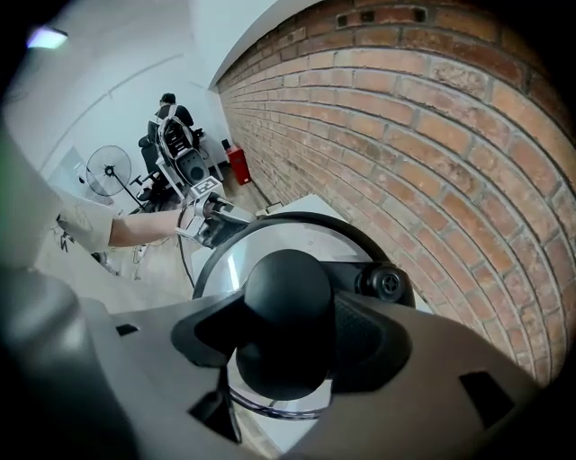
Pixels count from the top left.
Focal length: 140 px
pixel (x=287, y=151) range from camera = 69.5 centimetres
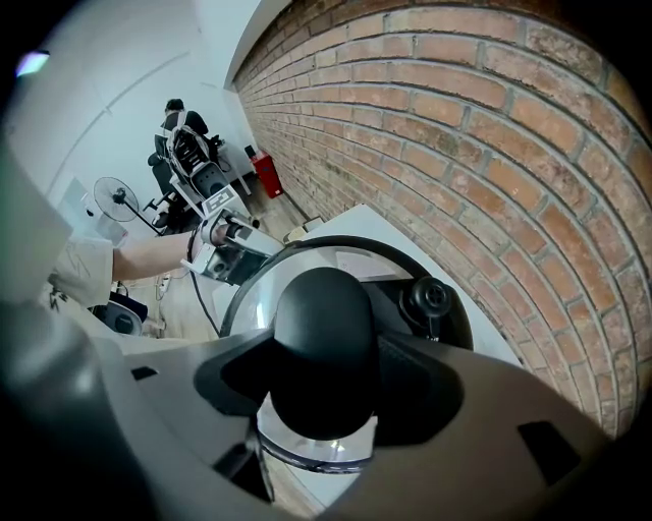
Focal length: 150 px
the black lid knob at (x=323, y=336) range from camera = 8.8 centimetres
